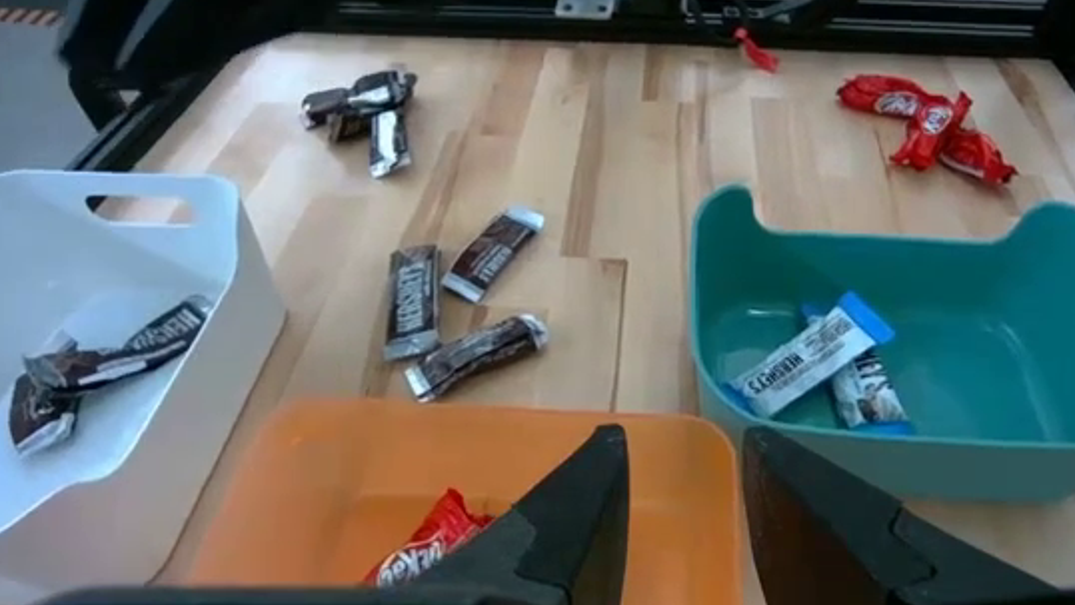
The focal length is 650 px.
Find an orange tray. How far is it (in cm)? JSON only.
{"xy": [354, 462], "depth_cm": 28.6}
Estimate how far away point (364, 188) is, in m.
0.446
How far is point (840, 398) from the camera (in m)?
0.322
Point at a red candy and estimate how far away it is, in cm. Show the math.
Pixel: (972, 156)
Endpoints: (947, 141), (1014, 174)
Size in the image = sqrt((1014 - 947)**2 + (174 - 141)**2) = 75 px
Physical size ~ 5.0 cm
Depth = focal length * physical size / size in the image = 650 * 5.0 / 75 = 43.3 cm
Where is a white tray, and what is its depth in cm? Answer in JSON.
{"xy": [88, 502], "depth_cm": 23.1}
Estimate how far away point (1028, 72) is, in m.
0.560
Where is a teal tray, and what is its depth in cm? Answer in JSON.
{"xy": [1038, 414], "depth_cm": 32.8}
